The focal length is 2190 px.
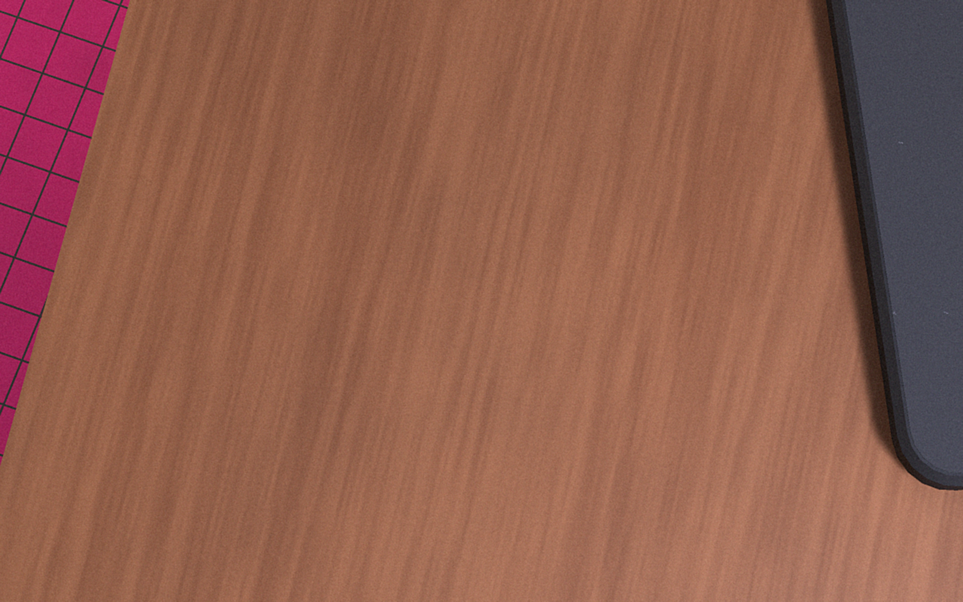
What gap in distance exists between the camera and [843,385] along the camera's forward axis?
0.377 m

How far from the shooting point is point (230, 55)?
0.391 metres

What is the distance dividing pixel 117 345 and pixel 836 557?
5.05 inches

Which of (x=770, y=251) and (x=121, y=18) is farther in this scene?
(x=121, y=18)

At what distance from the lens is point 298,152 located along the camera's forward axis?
387mm

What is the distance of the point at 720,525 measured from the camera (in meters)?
0.372

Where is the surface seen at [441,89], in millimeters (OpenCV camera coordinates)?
(-7, -38, 389)

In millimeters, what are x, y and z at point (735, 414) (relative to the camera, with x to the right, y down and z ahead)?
(43, 19, 376)

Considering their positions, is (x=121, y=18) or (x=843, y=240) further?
(x=121, y=18)

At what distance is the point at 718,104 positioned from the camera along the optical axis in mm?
388

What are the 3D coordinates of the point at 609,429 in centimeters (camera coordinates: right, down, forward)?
(2.2, 2.2, 37.5)

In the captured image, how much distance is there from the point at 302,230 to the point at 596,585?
8.0 cm

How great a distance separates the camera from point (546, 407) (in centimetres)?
37.6

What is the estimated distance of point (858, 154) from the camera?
37.9cm

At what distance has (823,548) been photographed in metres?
0.371

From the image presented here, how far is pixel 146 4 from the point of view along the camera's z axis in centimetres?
39.4

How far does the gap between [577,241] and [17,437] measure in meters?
0.102

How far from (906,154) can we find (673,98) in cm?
4.2

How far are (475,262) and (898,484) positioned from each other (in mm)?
82

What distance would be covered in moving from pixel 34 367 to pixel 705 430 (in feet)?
0.380
